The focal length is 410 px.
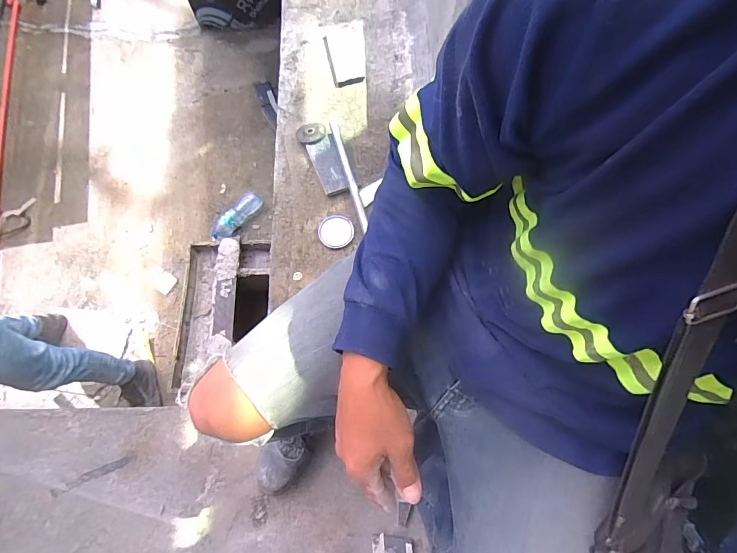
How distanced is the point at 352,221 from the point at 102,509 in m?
0.858

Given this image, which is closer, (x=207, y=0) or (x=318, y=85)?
(x=318, y=85)

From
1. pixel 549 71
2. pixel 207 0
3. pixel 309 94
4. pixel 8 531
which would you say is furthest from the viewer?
pixel 207 0

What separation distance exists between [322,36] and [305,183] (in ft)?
1.676

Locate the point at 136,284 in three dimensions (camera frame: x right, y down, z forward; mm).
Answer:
(-1010, 35, 1781)

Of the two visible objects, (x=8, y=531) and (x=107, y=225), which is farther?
(x=107, y=225)

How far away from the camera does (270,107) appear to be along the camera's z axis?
2.049m

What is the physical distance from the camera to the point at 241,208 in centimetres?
182.2

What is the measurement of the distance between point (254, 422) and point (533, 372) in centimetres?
29.5

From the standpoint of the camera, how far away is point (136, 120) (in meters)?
2.058

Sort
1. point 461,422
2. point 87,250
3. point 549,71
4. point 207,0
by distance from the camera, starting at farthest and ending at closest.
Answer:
point 207,0 > point 87,250 > point 461,422 > point 549,71

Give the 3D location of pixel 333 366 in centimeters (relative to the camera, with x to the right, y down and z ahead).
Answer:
(-4.0, 10.1, 45.8)

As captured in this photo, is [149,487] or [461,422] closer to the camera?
[461,422]

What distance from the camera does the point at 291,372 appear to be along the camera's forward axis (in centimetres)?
44.7

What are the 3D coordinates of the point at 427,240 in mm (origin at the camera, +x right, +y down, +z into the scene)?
(60, -37, 419)

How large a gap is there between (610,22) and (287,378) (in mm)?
398

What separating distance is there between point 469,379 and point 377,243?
17.7 centimetres

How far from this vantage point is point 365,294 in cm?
40.0

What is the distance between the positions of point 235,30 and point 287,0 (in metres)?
1.026

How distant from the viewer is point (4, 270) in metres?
1.817

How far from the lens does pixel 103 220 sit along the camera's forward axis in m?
1.864

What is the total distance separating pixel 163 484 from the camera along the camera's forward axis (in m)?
0.885

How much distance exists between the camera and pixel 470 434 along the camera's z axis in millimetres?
459
